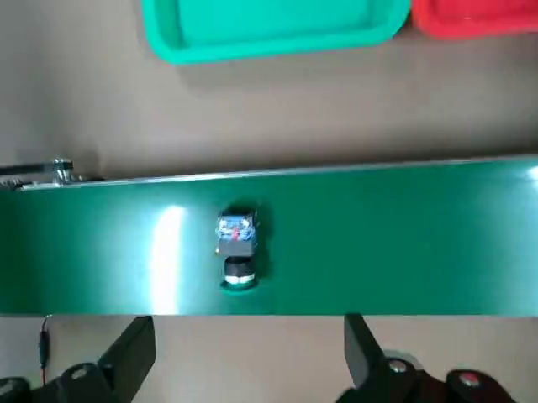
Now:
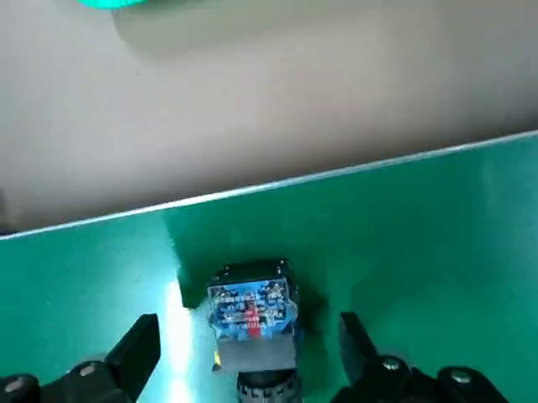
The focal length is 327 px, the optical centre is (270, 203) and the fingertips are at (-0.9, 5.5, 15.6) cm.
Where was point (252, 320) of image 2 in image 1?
[234, 234]
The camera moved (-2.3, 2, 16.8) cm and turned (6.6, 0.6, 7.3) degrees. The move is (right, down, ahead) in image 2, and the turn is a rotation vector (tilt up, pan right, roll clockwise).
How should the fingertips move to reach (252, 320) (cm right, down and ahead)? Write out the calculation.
Same point in image 1: (234, 234)
Lens distortion: small
Corrected for the turn = (234, 234) rotated by (-6.6, -0.6, -7.3) degrees = (237, 277)
Disparity in y = 277 − 320 = -43 px
Pixels from centre = 277 − 203 = 74 px
Depth = (focal length × move down − pixels from centre × move ahead) / disparity = (327 × 2 − 74 × 16.8) / (-43) = (654 − 1243.2) / (-43) = -589.2 / (-43) = 13.7 cm
Right of the camera = (x − centre x) × depth / focal length = (252 − 270) × 13.7 / 327 = -0.8 cm
Down from the camera = (y − centre y) × depth / focal length = (320 − 203) × 13.7 / 327 = 4.9 cm
From the fingertips = (right, down, depth) − fingertips = (-0.8, 4.9, 13.7) − (-0.9, 5.5, 15.6) = (0.1, -0.6, -1.9) cm
Would closing now pinch that exact spot? yes
